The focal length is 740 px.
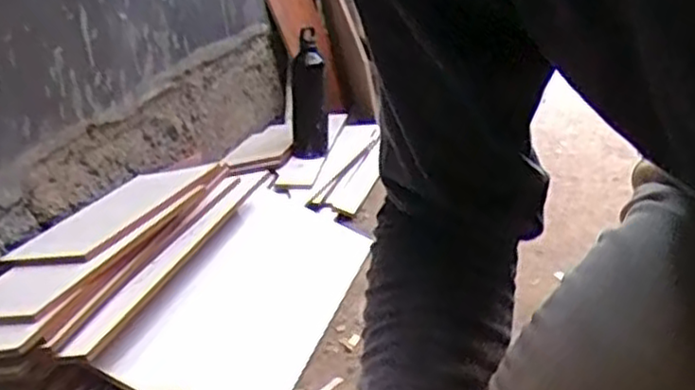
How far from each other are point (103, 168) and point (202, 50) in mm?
436

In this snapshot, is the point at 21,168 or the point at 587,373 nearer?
the point at 587,373

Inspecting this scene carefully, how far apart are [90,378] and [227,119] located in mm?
897

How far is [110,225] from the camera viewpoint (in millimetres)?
1051

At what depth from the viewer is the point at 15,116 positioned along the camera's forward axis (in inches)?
34.73

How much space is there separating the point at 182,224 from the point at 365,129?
2.824ft

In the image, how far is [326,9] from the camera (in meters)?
2.071

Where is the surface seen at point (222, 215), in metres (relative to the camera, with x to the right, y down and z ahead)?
(-0.175, 0.029, 1.033)

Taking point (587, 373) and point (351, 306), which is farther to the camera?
point (351, 306)

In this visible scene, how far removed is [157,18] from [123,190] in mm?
346

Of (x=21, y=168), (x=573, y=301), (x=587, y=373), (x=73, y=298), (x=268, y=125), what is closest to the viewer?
(x=587, y=373)

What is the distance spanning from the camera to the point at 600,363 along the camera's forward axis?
0.271 m

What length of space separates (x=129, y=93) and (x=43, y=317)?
0.535 metres

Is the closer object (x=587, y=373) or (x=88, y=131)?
(x=587, y=373)

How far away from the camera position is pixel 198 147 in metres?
1.466

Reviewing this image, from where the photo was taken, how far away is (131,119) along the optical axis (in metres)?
1.162

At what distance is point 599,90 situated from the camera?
13.58 inches

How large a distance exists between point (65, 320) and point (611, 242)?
0.538 m

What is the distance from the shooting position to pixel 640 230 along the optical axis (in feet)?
1.241

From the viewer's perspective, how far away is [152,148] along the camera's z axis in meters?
1.269

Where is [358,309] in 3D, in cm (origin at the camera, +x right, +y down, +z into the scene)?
(1.5, 16.0, 102.8)

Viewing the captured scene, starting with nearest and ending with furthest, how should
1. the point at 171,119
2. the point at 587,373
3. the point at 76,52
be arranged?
the point at 587,373 < the point at 76,52 < the point at 171,119

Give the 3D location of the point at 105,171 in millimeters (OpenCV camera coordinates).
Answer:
(-355, -34, 1080)
